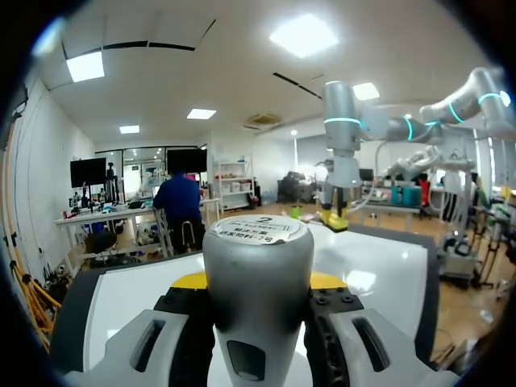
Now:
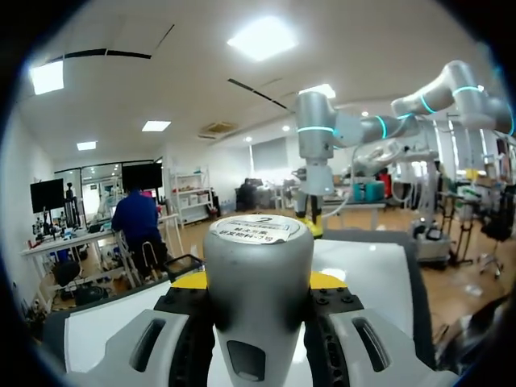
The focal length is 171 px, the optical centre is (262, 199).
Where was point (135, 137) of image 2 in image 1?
[180, 124]
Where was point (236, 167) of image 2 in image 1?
[280, 159]
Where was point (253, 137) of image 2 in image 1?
[298, 131]
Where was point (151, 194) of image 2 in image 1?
[195, 178]
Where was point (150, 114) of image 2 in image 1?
[195, 103]
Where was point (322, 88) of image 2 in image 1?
[364, 86]
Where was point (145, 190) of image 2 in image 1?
[189, 174]
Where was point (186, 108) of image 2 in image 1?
[232, 99]
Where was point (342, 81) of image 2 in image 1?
[385, 81]
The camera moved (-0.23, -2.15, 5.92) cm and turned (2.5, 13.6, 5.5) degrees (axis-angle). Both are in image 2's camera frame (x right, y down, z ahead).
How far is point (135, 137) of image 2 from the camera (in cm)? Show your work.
Same point in image 1: (180, 124)
Lens distortion: too large to triangulate
Depth by eye ≈ 332.2 cm
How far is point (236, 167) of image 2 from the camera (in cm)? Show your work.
Same point in image 1: (280, 159)
Lens distortion: small
Corrected for the turn = (280, 159) rotated by (-2.5, -13.6, -5.5) degrees = (236, 167)
Shift in x = 236 - 236 = 0 px, too small to triangulate
Depth by eye ≈ 589.6 cm
